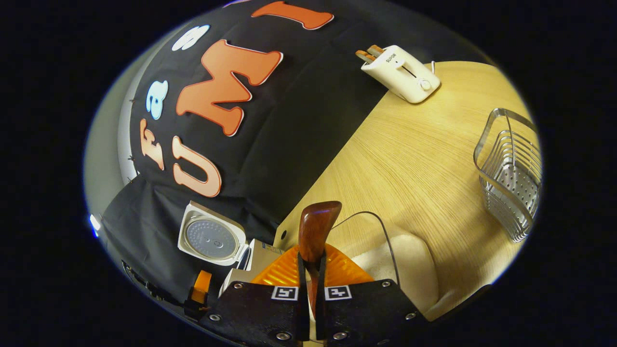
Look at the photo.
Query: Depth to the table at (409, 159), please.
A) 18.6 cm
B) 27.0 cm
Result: B) 27.0 cm
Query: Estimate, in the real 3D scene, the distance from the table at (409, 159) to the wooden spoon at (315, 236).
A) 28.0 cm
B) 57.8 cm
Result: A) 28.0 cm
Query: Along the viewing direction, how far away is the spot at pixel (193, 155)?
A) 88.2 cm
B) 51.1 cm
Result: B) 51.1 cm
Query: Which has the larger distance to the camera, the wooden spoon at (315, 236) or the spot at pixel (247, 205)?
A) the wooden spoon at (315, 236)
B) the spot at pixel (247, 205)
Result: B) the spot at pixel (247, 205)
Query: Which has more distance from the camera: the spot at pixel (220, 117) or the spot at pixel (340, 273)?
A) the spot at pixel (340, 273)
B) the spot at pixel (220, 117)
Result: B) the spot at pixel (220, 117)
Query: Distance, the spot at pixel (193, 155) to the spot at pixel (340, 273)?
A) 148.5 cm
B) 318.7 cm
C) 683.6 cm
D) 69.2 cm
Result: D) 69.2 cm
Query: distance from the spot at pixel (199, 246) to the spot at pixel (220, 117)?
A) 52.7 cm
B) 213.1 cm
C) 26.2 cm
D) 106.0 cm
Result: A) 52.7 cm
